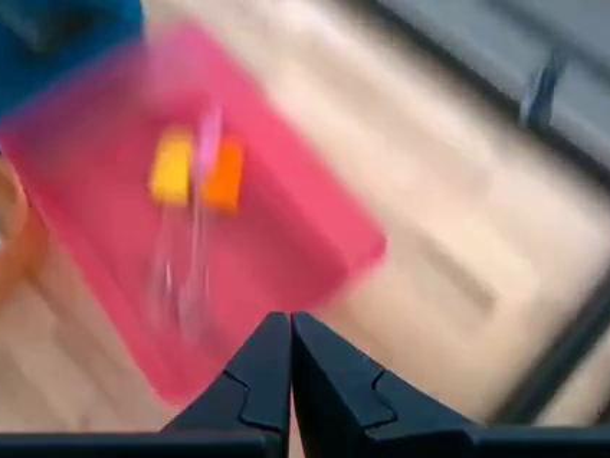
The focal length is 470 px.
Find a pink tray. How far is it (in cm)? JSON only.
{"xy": [301, 238], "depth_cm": 39.3}
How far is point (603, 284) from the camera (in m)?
0.37
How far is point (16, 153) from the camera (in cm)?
40.2
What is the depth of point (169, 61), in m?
0.42
